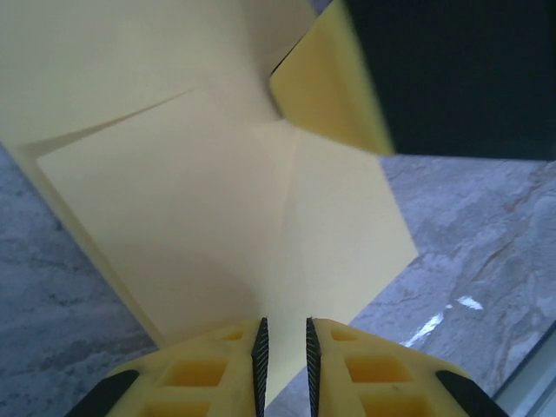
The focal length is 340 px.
| sensor-to-creased paper located at <217, 216> distance | 99mm. |
| sensor-to-spot at pixel <99, 241> distance | 85mm. |
| farther from camera (the spot at pixel <287, 205> vs the spot at pixel <41, 82>) | The spot at pixel <287, 205>. |
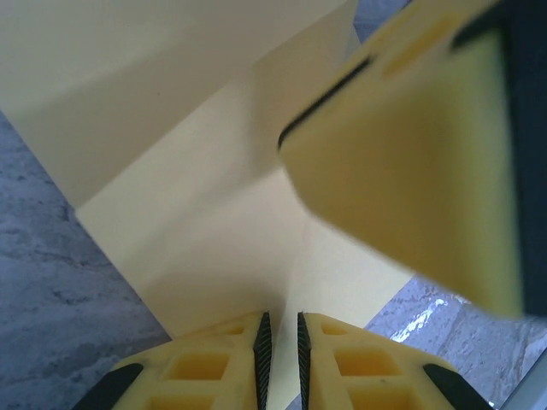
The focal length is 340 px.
| sensor-to-paper located at <197, 213> distance | 84mm. |
| sensor-to-spot at pixel <26, 14> distance | 66mm. |
| farther from camera (the spot at pixel <392, 180> vs the spot at pixel <47, 346>) | The spot at pixel <47, 346>. |
